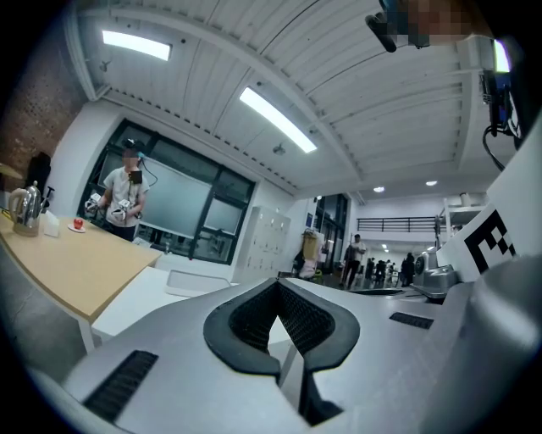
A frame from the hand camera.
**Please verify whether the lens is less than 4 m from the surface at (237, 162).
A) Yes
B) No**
A) Yes

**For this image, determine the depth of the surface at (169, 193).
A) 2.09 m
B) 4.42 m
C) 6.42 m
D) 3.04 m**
A) 2.09 m

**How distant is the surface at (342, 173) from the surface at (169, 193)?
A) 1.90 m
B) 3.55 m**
B) 3.55 m

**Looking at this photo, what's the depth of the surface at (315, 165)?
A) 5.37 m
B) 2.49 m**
B) 2.49 m

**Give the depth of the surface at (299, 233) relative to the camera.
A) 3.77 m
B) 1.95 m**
A) 3.77 m

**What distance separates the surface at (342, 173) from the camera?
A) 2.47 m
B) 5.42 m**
A) 2.47 m

